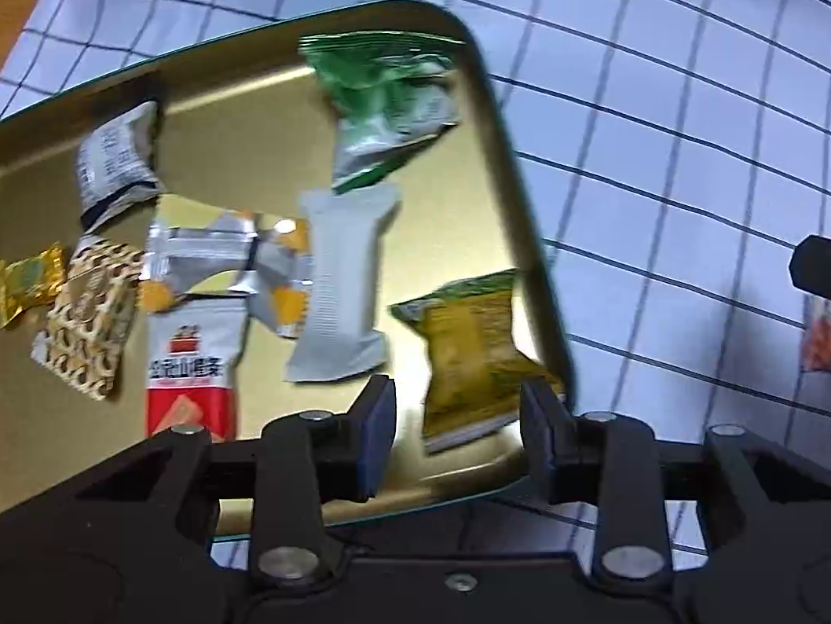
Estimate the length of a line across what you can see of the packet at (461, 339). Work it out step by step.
Actual span: about 5.8 cm
Opposite edges: (441, 287), (497, 428)
Span in pixels = sqrt((497 - 441)^2 + (428 - 287)^2) = 152 px
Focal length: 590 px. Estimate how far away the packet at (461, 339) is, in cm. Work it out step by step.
Depth = focal length * actual span / span in pixels = 590 * 5.8 / 152 = 22.5 cm
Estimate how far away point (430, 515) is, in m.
0.212
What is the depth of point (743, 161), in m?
0.255
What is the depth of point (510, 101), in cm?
26.4
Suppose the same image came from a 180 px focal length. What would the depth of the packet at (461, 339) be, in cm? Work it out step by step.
Depth = focal length * actual span / span in pixels = 180 * 5.8 / 152 = 6.9 cm
